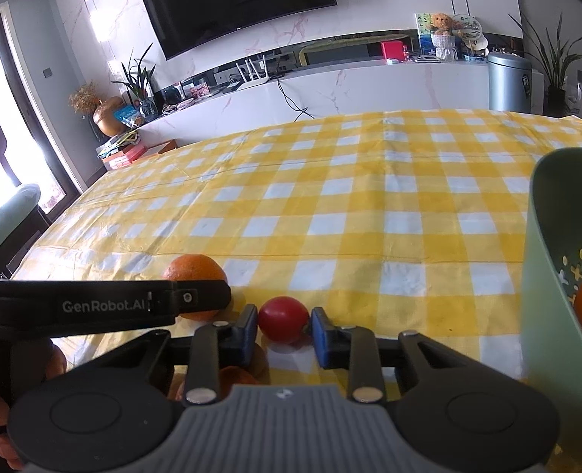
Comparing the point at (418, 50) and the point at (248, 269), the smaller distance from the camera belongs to the point at (248, 269).
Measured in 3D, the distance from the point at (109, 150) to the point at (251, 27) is 5 feet.
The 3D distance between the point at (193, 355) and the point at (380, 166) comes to 1 foot.
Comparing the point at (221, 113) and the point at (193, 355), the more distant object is the point at (221, 113).
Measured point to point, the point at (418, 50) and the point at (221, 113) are 4 feet apart.
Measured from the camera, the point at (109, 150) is 6 feet away.
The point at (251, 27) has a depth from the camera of 5 feet.
